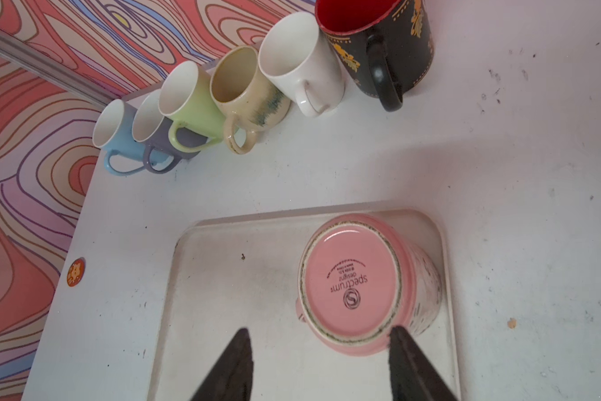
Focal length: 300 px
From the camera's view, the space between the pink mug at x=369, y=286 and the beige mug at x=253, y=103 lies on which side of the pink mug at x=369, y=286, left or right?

left

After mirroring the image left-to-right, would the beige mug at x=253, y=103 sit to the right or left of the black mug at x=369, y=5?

right

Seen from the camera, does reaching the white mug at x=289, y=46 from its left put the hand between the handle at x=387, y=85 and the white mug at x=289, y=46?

no

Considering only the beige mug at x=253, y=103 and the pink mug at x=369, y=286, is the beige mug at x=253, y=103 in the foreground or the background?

the background

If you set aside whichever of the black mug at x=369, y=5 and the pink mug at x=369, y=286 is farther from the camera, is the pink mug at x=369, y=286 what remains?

yes

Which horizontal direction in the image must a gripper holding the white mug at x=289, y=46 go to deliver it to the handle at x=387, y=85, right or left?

right

